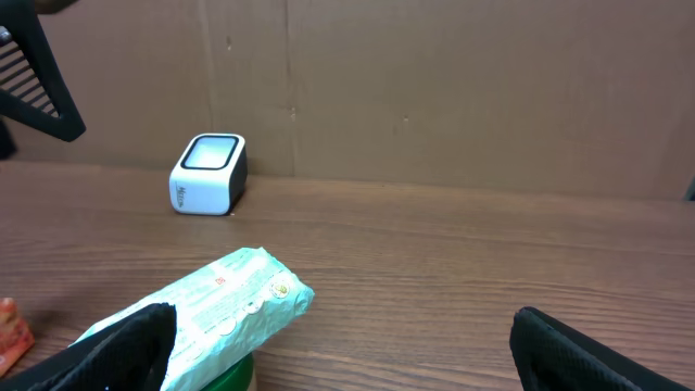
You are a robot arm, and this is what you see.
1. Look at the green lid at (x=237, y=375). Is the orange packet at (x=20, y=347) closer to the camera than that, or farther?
farther
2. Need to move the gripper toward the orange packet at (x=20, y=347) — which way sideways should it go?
left
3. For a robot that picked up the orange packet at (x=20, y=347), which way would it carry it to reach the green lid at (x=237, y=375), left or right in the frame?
right
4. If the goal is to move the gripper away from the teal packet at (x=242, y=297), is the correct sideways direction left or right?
right
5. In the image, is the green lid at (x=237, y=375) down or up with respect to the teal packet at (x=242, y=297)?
down
